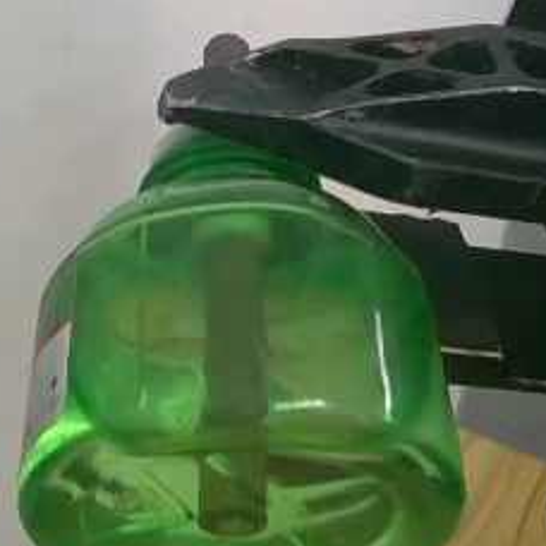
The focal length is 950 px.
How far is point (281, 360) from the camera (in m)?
0.091
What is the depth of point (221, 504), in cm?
9.5
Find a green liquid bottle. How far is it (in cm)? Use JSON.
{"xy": [243, 437], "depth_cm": 8.8}
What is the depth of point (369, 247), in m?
0.104
